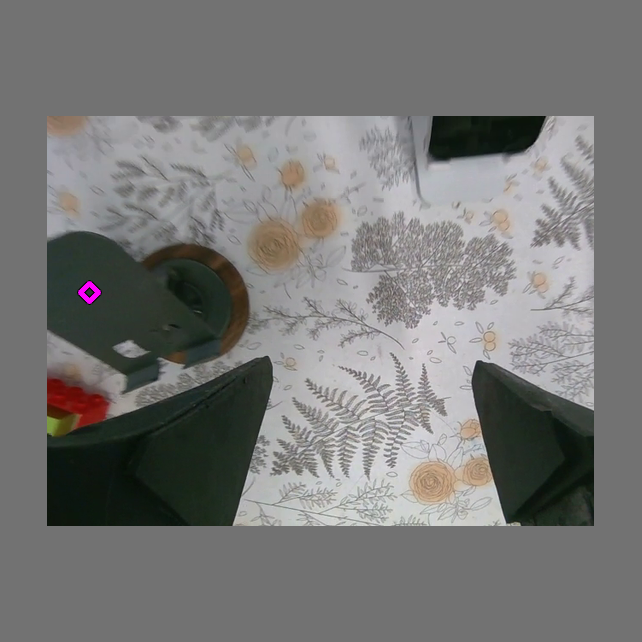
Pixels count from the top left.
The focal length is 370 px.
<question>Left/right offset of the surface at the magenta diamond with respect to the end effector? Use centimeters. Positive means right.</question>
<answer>-14.4</answer>
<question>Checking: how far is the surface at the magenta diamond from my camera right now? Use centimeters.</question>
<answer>18.6</answer>
